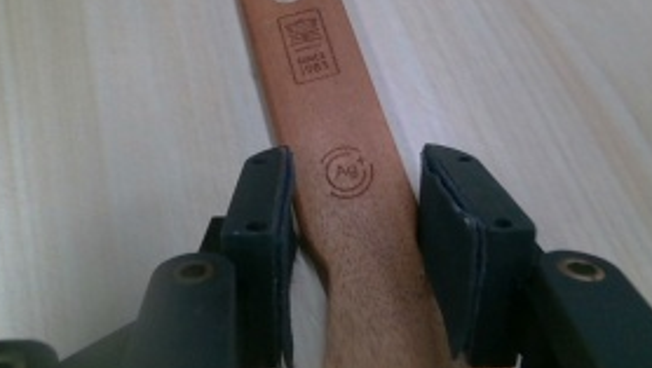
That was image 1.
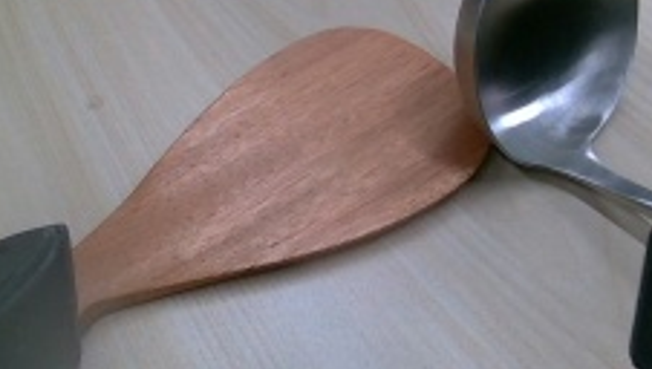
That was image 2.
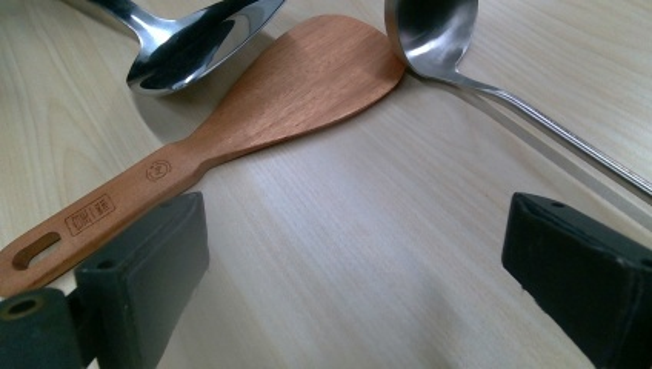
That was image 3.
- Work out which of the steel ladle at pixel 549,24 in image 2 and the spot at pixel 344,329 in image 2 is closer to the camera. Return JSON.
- {"answer": "spot at pixel 344,329 in image 2"}
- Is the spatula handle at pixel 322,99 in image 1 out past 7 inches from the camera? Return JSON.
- {"answer": false}
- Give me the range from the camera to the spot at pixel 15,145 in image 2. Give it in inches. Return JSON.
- {"answer_in": 7.8}
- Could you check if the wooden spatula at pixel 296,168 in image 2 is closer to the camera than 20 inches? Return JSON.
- {"answer": true}
